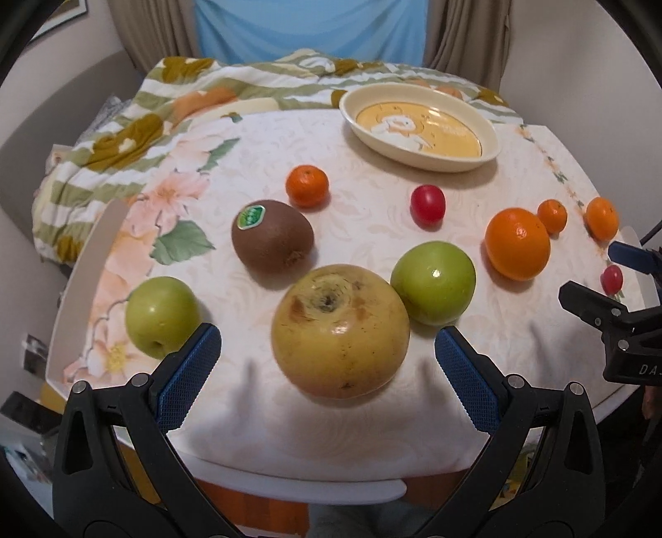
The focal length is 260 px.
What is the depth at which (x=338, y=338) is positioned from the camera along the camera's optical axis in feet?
0.320

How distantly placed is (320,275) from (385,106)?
0.303 metres

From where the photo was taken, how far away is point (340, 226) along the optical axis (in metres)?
0.203

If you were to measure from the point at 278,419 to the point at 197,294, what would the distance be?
108 millimetres

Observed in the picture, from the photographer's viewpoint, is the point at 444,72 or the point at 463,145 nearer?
the point at 463,145

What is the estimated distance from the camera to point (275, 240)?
0.153 metres

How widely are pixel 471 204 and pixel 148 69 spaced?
171.6cm

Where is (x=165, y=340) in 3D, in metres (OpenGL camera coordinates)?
(-0.096, -0.051, -0.120)

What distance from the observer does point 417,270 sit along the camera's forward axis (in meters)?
0.131

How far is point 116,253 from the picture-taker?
19.0cm

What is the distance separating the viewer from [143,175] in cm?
57.1

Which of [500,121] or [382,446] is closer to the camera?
[382,446]

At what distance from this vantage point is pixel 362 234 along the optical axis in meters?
0.199

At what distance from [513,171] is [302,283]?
0.302 meters

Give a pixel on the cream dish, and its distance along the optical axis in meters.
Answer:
(417, 128), 0.280 meters

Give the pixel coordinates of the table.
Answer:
(289, 484)

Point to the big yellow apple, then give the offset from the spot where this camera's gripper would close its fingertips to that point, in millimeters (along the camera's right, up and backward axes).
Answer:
(339, 331), offset (4, 4, 32)

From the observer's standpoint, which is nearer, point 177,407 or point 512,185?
point 177,407

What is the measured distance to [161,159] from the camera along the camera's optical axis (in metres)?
0.606

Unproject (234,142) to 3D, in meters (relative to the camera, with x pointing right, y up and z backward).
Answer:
(-0.118, 0.138, -0.282)

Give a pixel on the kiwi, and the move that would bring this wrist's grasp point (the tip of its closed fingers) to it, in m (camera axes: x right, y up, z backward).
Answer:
(272, 236), offset (-0.035, 0.045, -0.023)

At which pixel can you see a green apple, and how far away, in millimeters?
(433, 283), 125 millimeters
